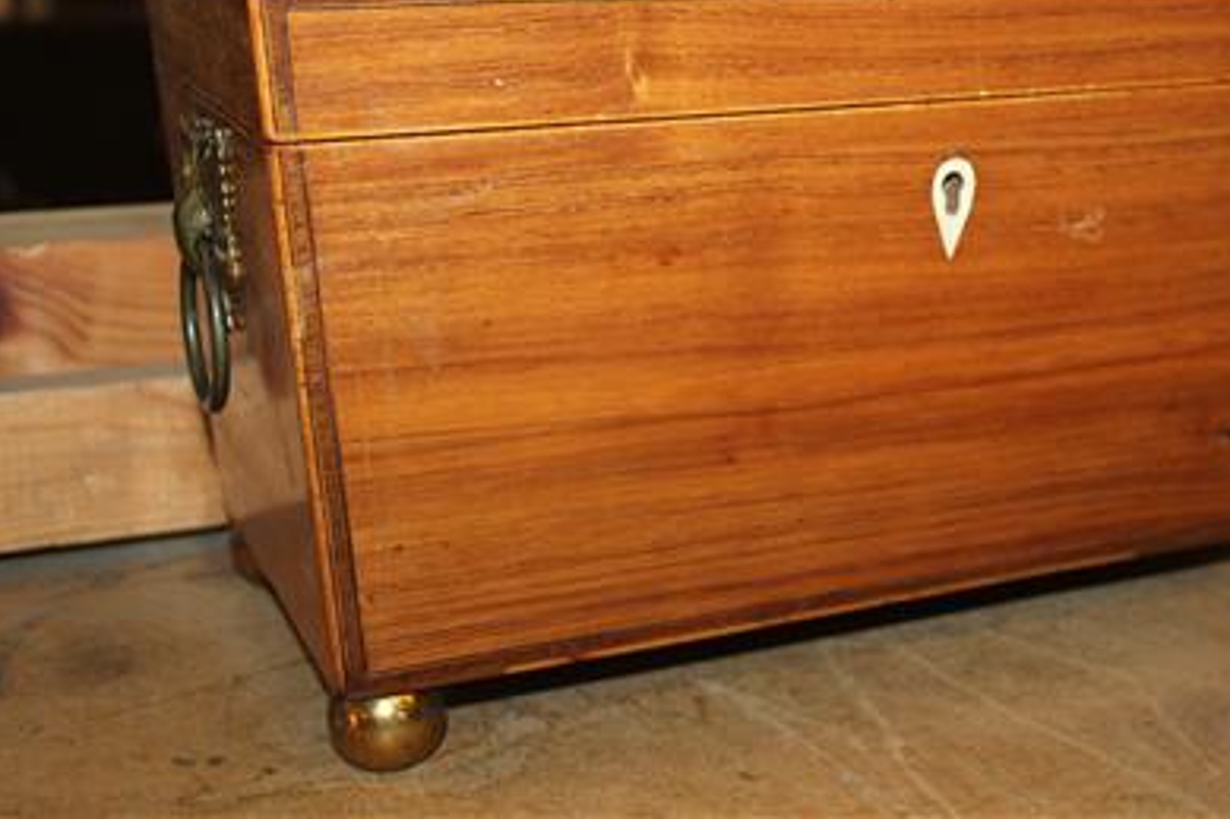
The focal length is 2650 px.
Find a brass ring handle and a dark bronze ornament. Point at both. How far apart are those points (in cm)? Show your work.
Brass ring handle: at (219, 327), depth ≈ 61.8 cm
Dark bronze ornament: at (207, 257), depth ≈ 61.5 cm
Gap in the image plane ≈ 1.6 cm
Depth gap = 61.8 - 61.5 = 0.3 cm
Total distance = √(gap in the image plane² + depth gap²) = √(1.6² + 0.3²) = 1.6 cm
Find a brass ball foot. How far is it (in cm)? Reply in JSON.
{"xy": [387, 728], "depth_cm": 60.7}
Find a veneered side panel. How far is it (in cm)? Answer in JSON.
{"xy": [845, 349], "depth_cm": 62.6}
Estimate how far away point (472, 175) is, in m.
0.577
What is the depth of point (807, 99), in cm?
60.6
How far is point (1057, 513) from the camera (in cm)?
66.6
